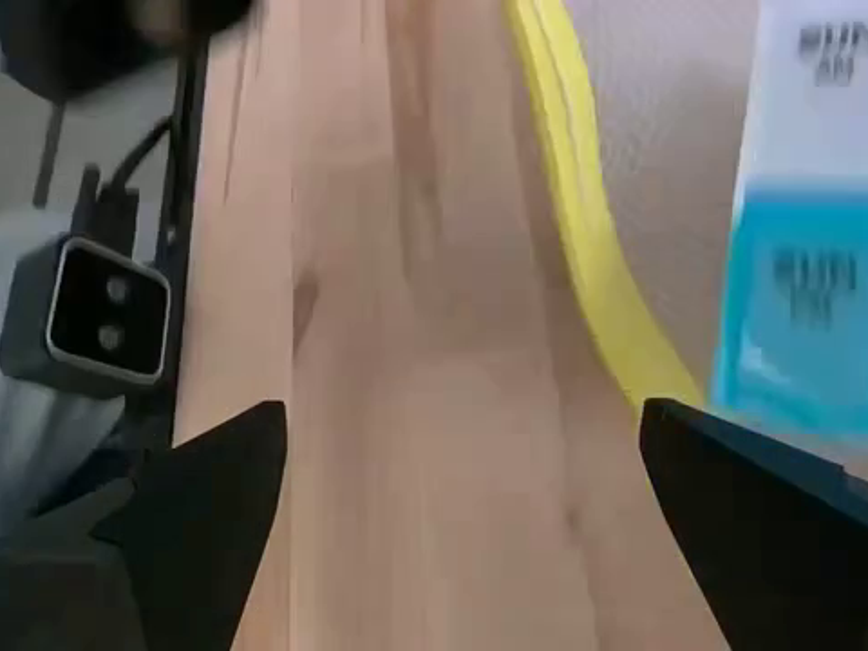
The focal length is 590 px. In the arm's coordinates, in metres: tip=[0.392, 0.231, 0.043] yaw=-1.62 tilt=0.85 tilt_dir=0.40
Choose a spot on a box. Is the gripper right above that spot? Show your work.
Box: pixel (849, 310)
Where the gripper would land: (543, 465)
Offset right in the picture ≈ 0.065 m
Offset up in the picture ≈ 0.016 m
Picture right, in the arm's axes = (cos(yaw), sin(yaw)) = (cos(-1.62), sin(-1.62)) = (-0.049, -0.999)
Picture up, in the arm's axes = (-sin(yaw), cos(yaw)) = (0.999, -0.049)
Move = offset right × picture right + offset up × picture up = 0.065 × (-0.049, -0.999) + 0.016 × (0.999, -0.049) = (0.013, -0.066) m
Target = tip + move = (0.392, 0.231) + (0.013, -0.066) = (0.405, 0.165) m
Length of the move = √(0.013² + (-0.066)²) = 0.067 m
Lined up (within 0.02 m)? 0.067 ≥ 0.02, so no
